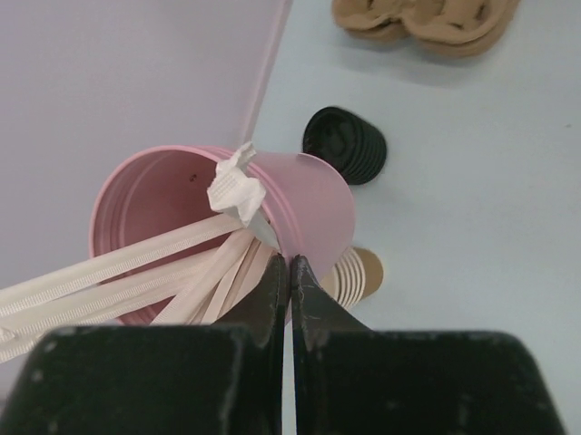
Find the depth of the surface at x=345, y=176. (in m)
The surface at x=345, y=176 sits about 0.457 m away.
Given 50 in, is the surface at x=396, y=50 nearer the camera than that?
yes
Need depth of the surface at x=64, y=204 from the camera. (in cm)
Roughly 49.0 cm.
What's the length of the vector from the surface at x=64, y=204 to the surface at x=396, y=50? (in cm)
50.9 cm
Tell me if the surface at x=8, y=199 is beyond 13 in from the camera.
yes
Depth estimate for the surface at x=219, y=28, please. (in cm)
Roughly 56.1 cm.
